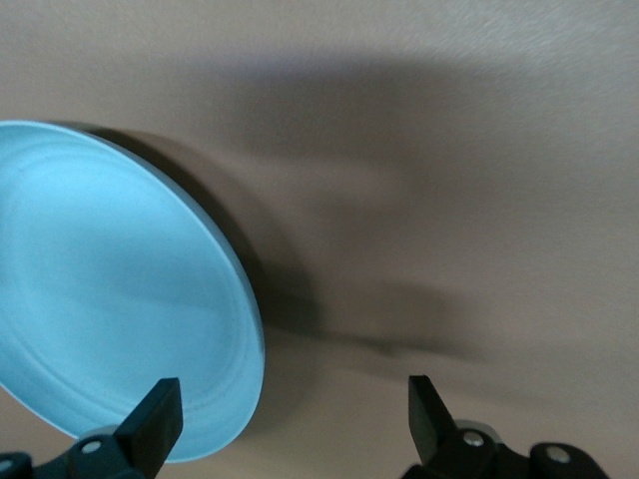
How much farther away does the point at 509,272 sit than the point at 552,97?
(A) 11mm
(B) 17mm
(C) 7mm
(D) 28mm
D
Distance from camera to the blue plate at 110,299: does it exceed 400mm?
(A) Yes
(B) No
B
What depth would a depth sensor at the camera report for the point at 508,164?
(A) 302mm
(B) 65mm
(C) 140mm
C
What distance is the point at 412,356 from the camera at?
(A) 186mm
(B) 106mm
A
Where along the depth axis is the point at 129,304, counting from the camera?
(A) 50mm
(B) 104mm
(C) 219mm
C
Checking: how far is the point at 130,105 from my camera right now?
(A) 114mm
(B) 76mm
(C) 170mm
(D) 255mm
C
